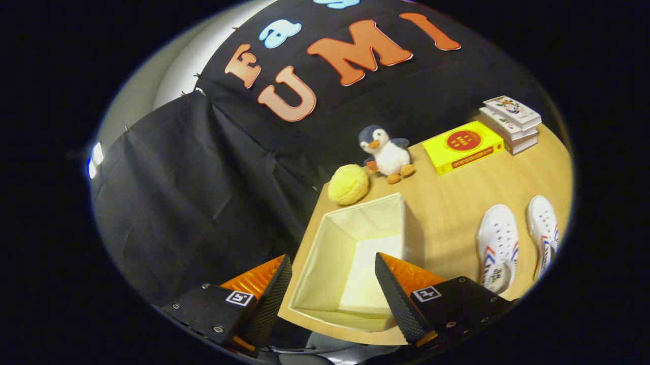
The range from the camera to the point at column 302, row 90 is 0.651 m.
Measured from the camera, the point at column 455, row 119 is 0.522 m away.
Of the pair the point at column 250, row 222 and the point at column 361, row 128, the one farther out is the point at column 250, row 222.
The z-distance from the camera to the point at column 403, row 121 is 0.640 m.
Taking depth into account, the point at column 250, row 222 and the point at column 216, row 140 are 0.620 m apart.
The point at column 265, row 168 sits 0.973 m from the camera.
The range from the camera to the point at column 216, row 140 is 0.814 m.
